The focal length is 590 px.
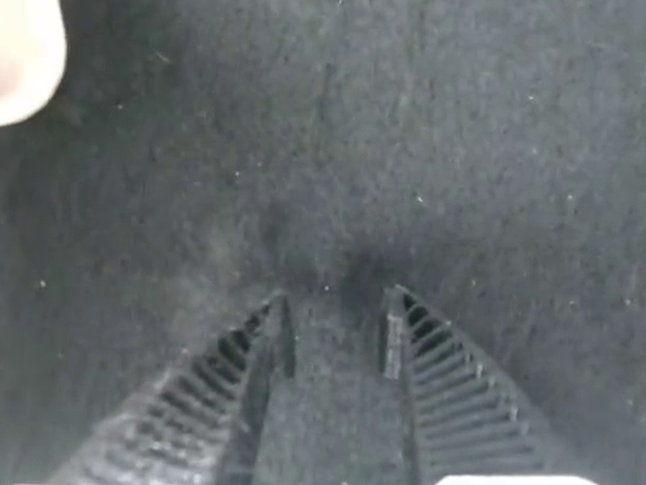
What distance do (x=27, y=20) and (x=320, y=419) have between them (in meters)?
0.123

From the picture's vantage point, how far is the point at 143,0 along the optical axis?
14.7cm

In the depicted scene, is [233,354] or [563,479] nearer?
[563,479]

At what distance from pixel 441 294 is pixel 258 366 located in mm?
50

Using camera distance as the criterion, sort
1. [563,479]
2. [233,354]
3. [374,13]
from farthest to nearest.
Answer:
[374,13] > [233,354] > [563,479]

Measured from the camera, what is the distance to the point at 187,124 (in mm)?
147

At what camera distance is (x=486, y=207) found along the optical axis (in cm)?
13.6

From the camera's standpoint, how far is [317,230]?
14.3cm

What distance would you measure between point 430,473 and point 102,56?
4.91 inches

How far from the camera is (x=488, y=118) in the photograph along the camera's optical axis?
0.135 meters

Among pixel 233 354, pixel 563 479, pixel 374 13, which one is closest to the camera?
pixel 563 479

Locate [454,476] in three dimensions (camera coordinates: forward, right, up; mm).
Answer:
(84, 19, -33)

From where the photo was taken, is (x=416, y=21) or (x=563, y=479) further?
(x=416, y=21)

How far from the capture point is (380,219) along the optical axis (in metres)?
0.140

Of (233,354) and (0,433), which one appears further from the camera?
(0,433)

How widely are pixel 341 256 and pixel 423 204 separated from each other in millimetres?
23

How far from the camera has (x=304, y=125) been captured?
14.2cm

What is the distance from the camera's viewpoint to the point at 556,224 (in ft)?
0.440

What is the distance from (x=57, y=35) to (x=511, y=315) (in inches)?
5.08

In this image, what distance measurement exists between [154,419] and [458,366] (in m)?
0.052

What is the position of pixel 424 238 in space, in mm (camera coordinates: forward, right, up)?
(139, 24, 1)

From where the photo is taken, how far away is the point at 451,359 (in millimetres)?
108

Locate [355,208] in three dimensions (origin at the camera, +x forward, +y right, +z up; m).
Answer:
(0.141, 0.008, 0.008)
